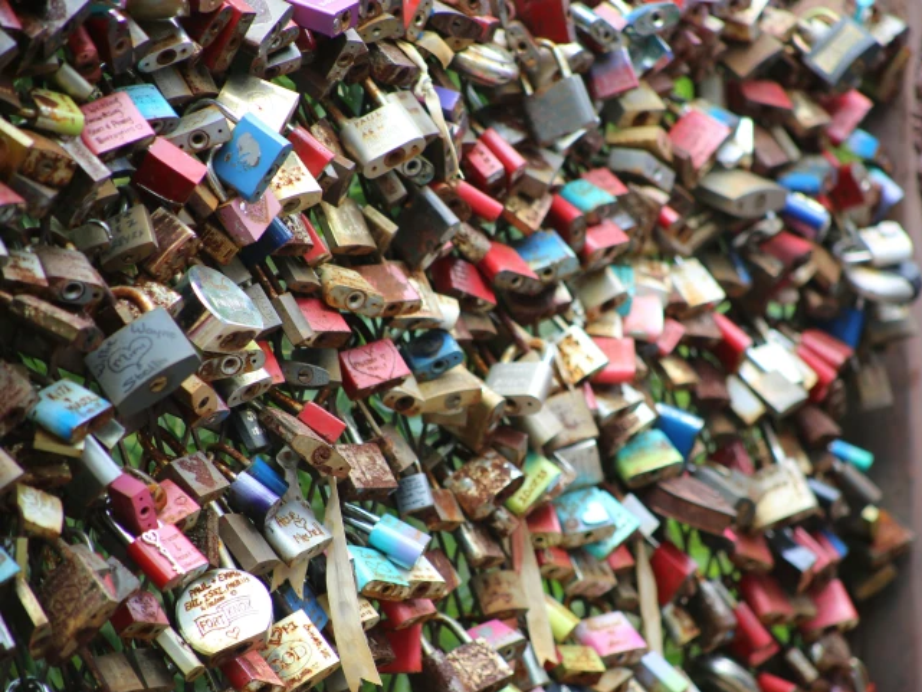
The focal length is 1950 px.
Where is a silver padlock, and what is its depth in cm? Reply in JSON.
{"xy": [143, 357], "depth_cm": 91.1}
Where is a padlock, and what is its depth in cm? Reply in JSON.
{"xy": [161, 554], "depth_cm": 92.9}
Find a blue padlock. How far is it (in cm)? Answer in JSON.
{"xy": [250, 157], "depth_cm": 97.0}
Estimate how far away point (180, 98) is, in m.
0.980
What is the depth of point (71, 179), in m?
0.910
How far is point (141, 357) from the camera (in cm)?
91.1
